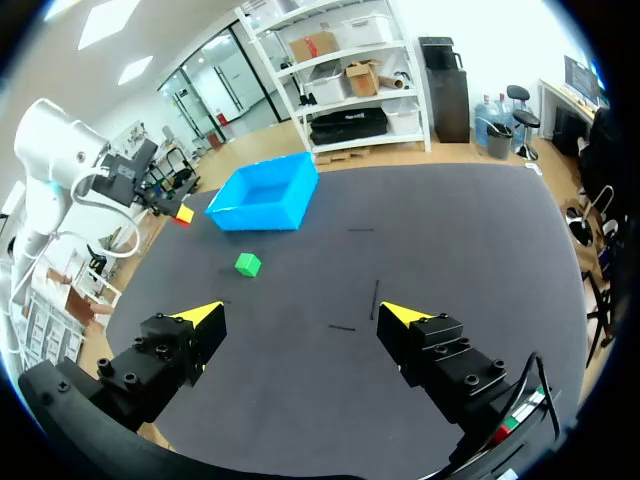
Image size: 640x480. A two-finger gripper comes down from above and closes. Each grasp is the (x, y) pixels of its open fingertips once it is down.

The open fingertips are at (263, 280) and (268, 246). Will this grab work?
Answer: No

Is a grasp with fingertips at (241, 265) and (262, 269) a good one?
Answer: Yes

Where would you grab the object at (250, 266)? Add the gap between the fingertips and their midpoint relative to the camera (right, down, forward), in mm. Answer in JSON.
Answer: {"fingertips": [[250, 284], [252, 251]], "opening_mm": 75, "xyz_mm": [-105, 63, 374]}

